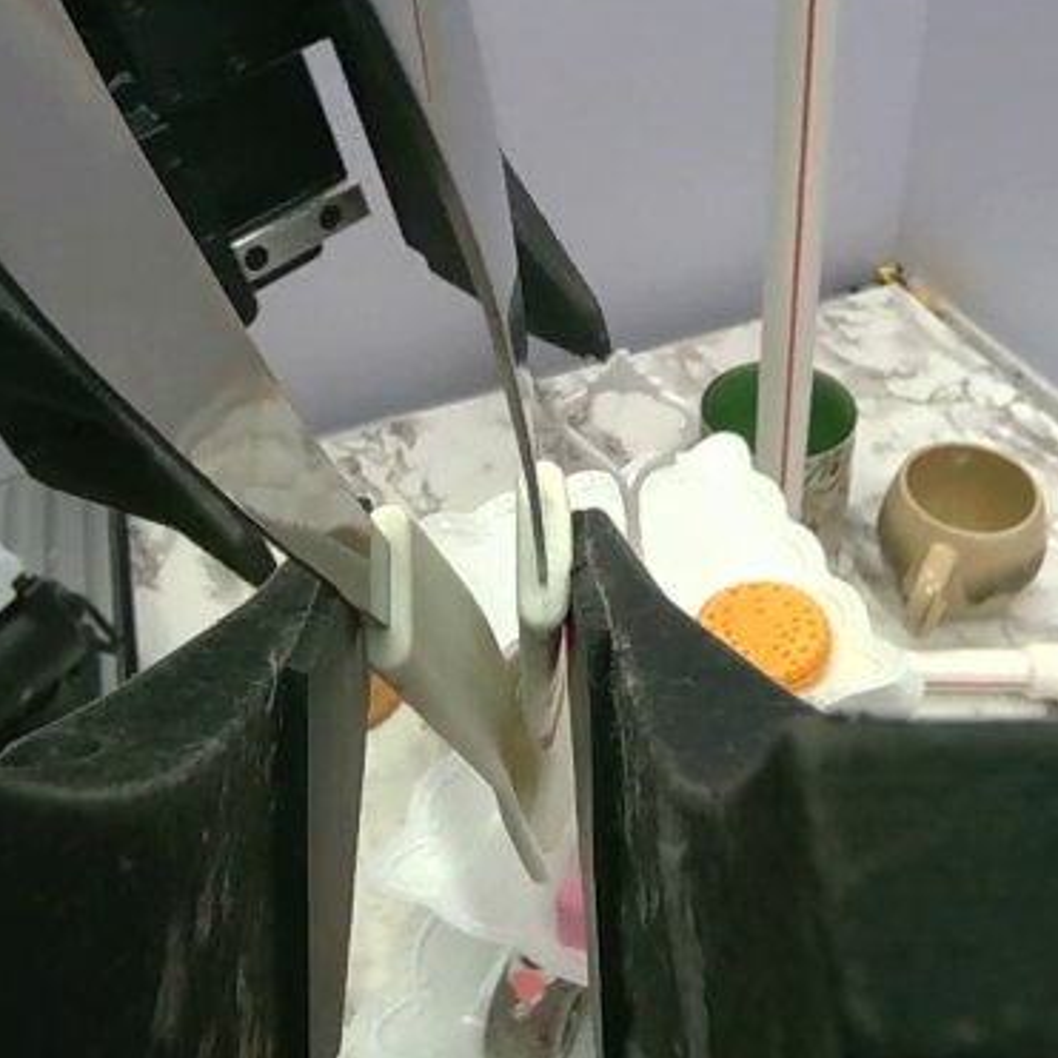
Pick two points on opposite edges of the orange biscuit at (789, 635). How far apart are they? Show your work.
Actual size ≈ 4.5 cm
Edges: (727, 588), (825, 662)
Apparent size = √((825 - 727)² + (662 - 588)²) = 123 px
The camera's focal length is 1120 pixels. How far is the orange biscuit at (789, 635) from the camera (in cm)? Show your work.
Distance from the camera = focal length × actual size / apparent size = 1120 × 4.5 / 123 = 41.0 cm
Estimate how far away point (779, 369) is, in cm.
53.1
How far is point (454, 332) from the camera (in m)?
0.967
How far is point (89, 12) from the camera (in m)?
0.210
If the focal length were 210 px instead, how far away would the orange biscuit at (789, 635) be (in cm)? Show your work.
Distance from the camera = focal length × actual size / apparent size = 210 × 4.5 / 123 = 7.7 cm
